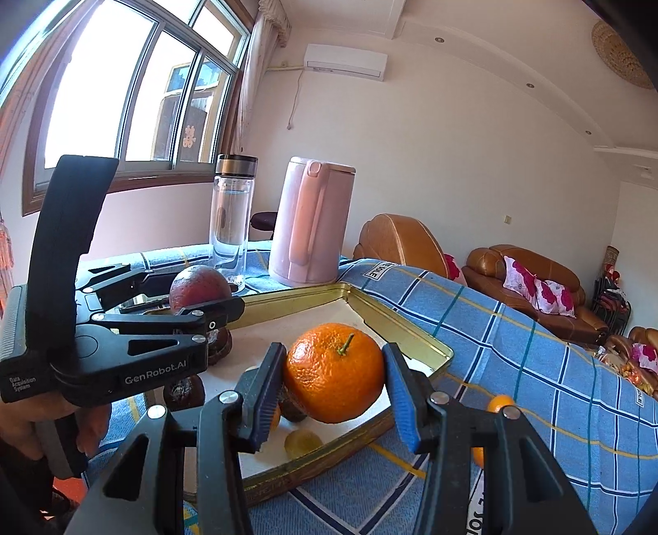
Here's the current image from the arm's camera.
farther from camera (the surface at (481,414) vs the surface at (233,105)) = The surface at (233,105).
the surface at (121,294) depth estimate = 0.137 metres.
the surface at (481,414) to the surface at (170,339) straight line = 0.135 metres.
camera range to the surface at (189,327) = 0.123 metres.
